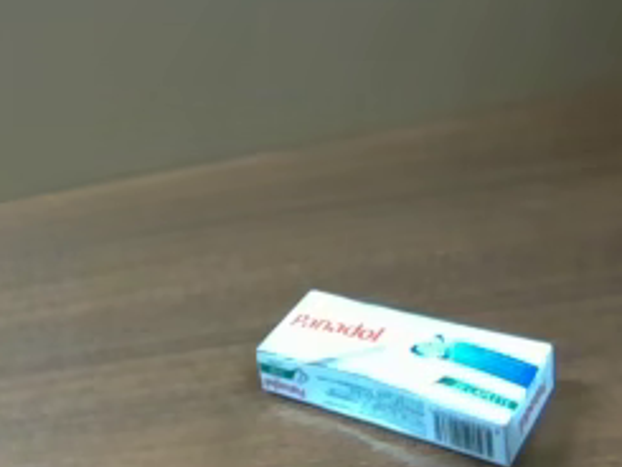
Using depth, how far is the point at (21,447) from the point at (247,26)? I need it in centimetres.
33.1
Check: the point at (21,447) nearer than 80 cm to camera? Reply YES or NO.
YES.
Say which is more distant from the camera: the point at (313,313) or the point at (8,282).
point at (8,282)
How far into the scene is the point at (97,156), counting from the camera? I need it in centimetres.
62.4
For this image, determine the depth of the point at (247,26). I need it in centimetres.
58.2
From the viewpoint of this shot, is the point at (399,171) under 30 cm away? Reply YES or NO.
NO.
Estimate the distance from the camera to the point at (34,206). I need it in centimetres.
61.8
